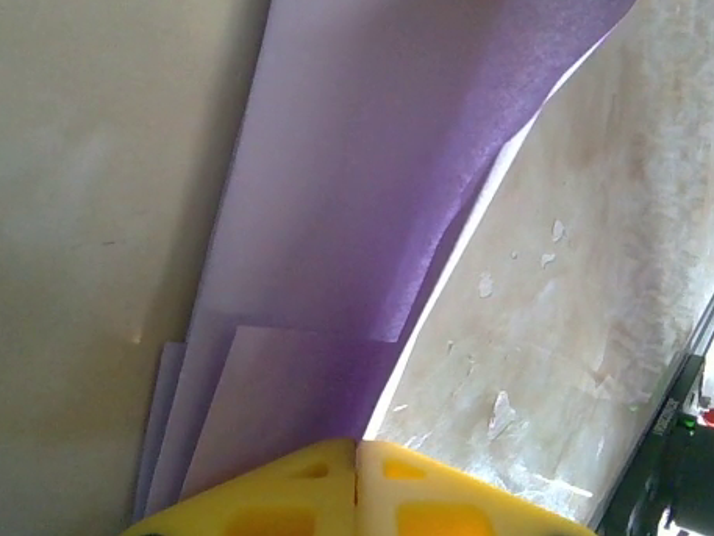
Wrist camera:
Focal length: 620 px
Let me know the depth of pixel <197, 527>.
2.7 in
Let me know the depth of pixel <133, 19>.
2.6 in
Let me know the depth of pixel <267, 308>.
3.5 in
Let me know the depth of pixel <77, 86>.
2.5 in
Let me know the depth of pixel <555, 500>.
8.9 in
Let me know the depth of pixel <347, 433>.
4.0 in
